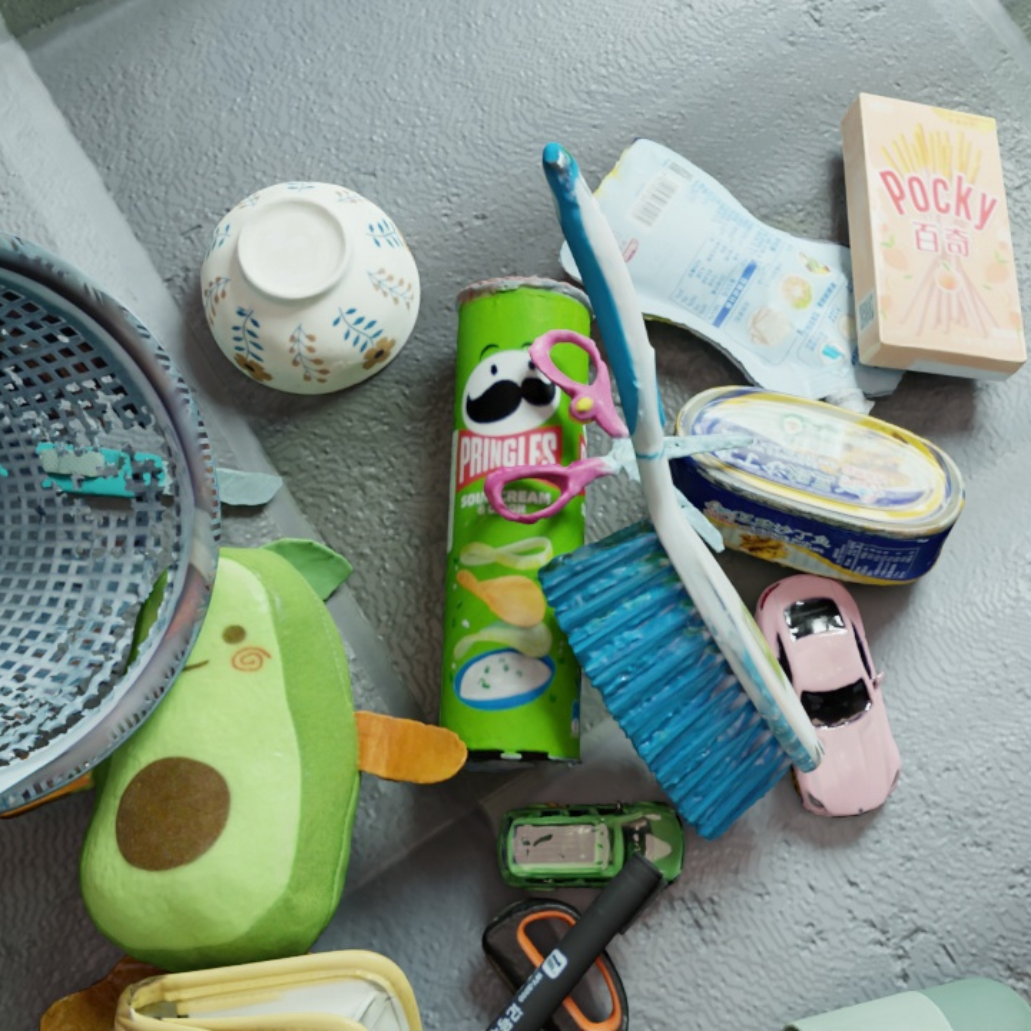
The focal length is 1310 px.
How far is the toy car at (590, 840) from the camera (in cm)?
62.8
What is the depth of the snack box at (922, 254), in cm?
70.6
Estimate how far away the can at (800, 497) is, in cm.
66.0
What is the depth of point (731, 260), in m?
0.681
